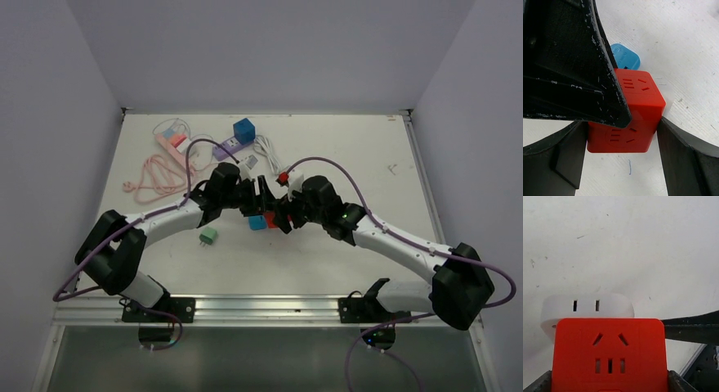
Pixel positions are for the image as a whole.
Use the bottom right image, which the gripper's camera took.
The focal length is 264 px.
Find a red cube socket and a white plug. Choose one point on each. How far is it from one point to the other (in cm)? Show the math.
Red cube socket: pixel (608, 375), depth ≈ 13.4 cm
White plug: pixel (586, 309), depth ≈ 15.0 cm
Offset in the image plane ≈ 3.7 cm
Depth offset = 15.0 − 13.4 = 1.6 cm
Straight-line distance = √(offset in the image plane² + depth offset²) = √(3.7² + 1.6²) = 4.0 cm
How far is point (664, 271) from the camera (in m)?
0.397
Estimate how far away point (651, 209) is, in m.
0.357
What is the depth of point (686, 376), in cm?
48.2
